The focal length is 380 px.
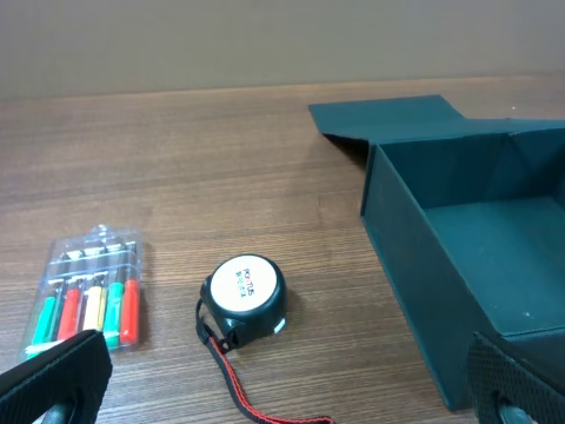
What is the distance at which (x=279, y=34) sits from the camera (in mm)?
546

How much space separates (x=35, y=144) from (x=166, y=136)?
0.158 meters

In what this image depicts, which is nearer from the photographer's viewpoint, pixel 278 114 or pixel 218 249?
pixel 218 249

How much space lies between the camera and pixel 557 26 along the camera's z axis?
578 millimetres

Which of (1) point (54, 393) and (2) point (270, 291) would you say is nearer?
(1) point (54, 393)

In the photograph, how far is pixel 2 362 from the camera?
25.4cm

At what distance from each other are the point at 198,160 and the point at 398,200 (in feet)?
0.808

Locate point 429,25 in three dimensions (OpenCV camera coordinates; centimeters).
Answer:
(21.7, -27.5, 55.7)

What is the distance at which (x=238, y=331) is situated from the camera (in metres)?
0.241

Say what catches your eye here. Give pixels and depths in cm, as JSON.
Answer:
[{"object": "red strap", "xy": [232, 379], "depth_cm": 23.5}, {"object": "dark teal-grey matte rectangular container", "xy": [525, 254], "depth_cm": 31.7}]

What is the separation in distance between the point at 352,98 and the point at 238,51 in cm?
17.9

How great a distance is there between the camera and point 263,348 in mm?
259

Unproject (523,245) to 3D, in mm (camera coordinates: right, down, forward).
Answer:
(209, 29, 325)

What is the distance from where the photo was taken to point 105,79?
0.562 m

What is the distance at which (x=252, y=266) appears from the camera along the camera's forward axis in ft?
0.868

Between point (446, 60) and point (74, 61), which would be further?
point (446, 60)

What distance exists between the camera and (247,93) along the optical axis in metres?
0.572

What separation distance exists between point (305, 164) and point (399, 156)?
13.3cm
